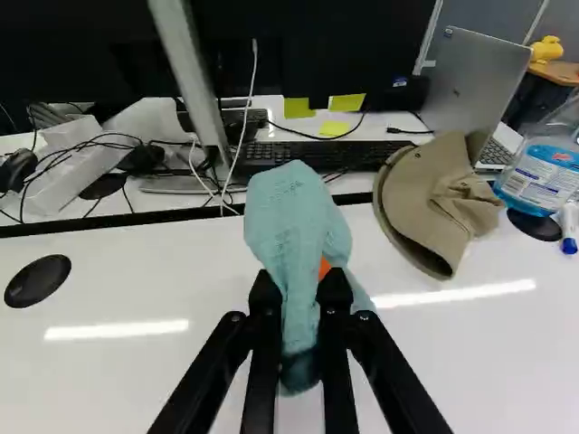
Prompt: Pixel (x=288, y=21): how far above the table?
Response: 24.5 cm.

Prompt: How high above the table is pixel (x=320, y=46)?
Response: 21.2 cm.

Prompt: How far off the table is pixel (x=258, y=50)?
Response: 20.6 cm.

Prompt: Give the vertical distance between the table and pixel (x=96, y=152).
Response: 4.9 cm.

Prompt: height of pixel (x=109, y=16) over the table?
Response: 25.9 cm.

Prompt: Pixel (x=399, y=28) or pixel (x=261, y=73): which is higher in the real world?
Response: Pixel (x=399, y=28).

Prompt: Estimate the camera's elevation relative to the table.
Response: 28.1 cm.

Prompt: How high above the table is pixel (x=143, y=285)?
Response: 0.0 cm.

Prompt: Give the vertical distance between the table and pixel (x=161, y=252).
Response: 0.0 cm.

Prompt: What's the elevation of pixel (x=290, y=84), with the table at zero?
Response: 15.4 cm.

